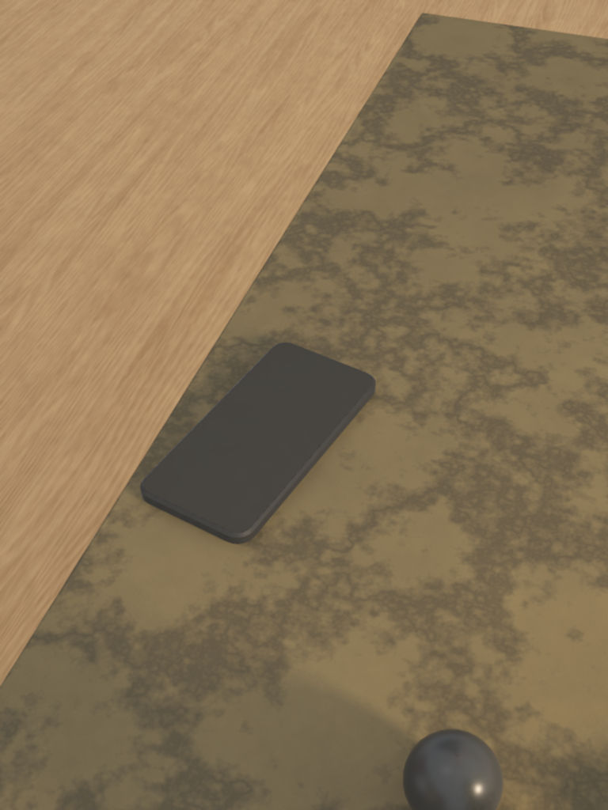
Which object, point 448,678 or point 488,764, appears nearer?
point 488,764

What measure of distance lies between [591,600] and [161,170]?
2096 mm

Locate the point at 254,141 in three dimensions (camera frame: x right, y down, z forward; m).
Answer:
(-0.111, -0.594, 2.592)

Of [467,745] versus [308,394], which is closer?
[467,745]

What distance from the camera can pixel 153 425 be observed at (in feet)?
6.312

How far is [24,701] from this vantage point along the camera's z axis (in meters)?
0.511

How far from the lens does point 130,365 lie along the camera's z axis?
2.037 meters

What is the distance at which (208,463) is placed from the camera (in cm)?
60.5

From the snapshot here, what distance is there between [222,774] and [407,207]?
438 millimetres

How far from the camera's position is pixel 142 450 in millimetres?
1882

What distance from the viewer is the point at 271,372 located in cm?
65.7

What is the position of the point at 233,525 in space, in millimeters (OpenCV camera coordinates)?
(-35, 60, 574)

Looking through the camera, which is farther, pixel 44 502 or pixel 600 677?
pixel 44 502

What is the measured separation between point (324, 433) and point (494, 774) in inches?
8.84

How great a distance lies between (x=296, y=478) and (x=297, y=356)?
95mm

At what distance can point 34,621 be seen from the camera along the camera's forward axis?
5.366 ft

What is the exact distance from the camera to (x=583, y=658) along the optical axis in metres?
0.525
